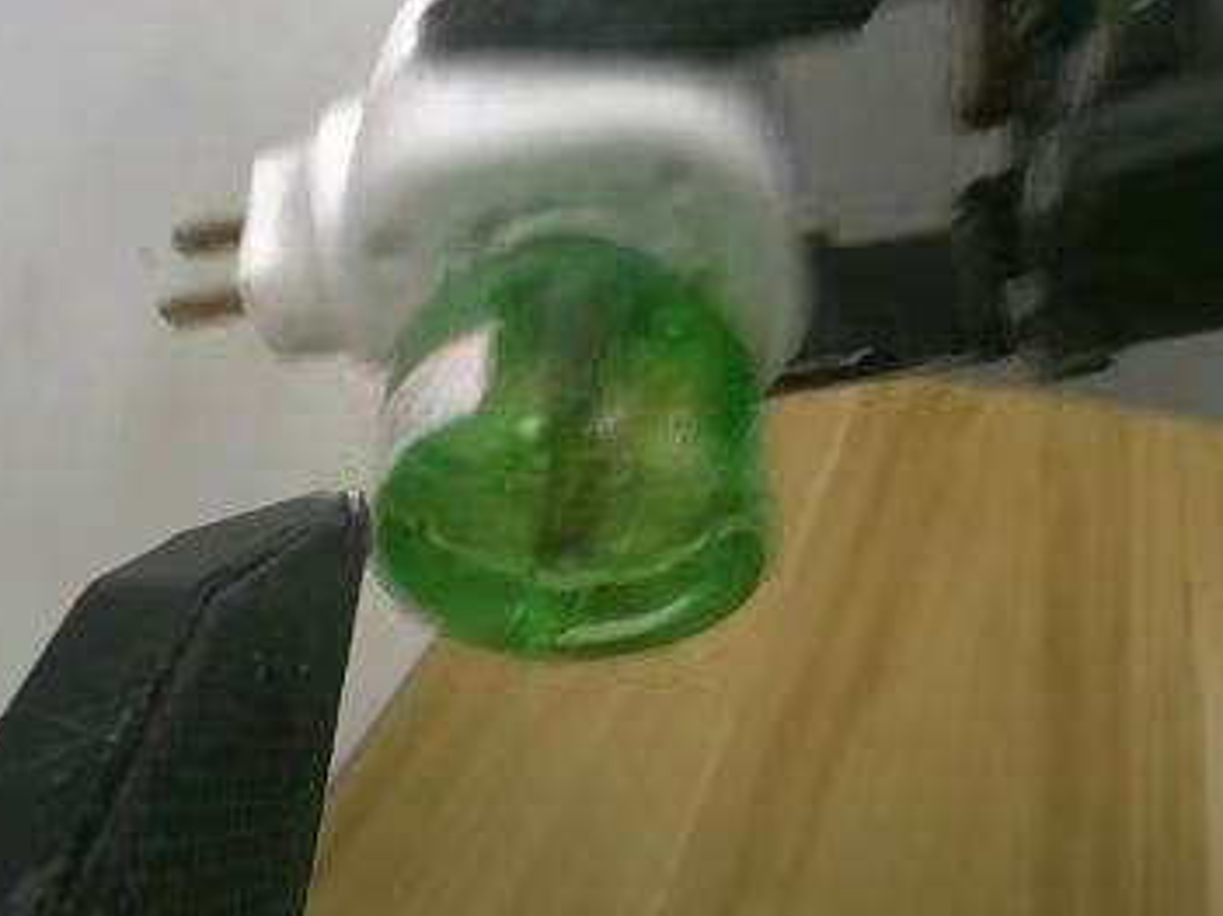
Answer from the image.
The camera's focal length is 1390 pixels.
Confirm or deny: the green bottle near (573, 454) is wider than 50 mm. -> no
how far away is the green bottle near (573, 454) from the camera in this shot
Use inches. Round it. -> about 5 in
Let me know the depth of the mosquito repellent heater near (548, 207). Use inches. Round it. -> about 5 in
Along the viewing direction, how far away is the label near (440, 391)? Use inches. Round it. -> about 5 in
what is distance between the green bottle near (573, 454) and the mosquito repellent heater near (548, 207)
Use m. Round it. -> about 0.03 m
